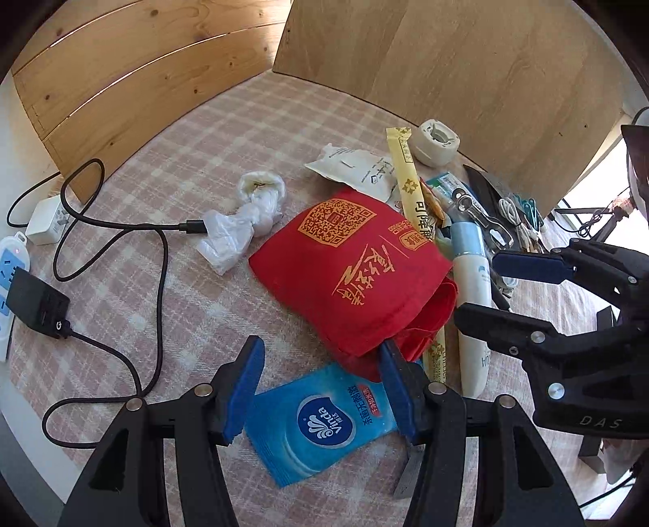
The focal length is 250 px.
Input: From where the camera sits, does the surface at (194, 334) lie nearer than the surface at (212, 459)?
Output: No.
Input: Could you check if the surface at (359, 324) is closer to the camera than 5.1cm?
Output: No.
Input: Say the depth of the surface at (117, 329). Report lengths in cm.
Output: 13.0cm.
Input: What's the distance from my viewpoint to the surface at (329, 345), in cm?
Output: 13.2cm.
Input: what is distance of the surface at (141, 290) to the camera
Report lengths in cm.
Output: 14.6cm.
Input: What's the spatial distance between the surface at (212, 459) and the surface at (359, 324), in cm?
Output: 9.0cm.
